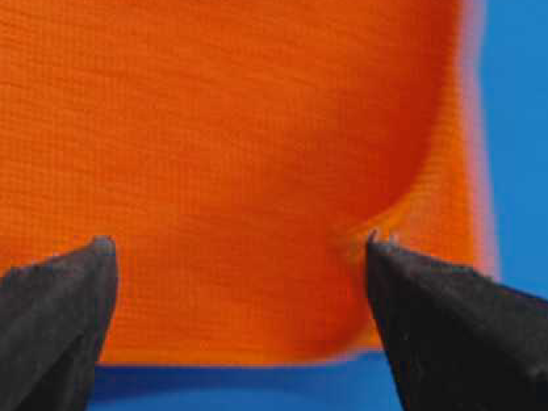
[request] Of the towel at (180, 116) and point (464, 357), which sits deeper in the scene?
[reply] The towel at (180, 116).
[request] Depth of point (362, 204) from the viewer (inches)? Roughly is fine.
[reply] 9 inches.
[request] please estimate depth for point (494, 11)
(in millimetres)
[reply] 234 millimetres.
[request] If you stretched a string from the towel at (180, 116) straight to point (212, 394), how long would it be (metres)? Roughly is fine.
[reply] 0.07 metres.
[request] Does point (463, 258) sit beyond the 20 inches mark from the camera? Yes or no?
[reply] No.
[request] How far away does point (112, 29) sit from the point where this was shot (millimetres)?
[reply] 211 millimetres.
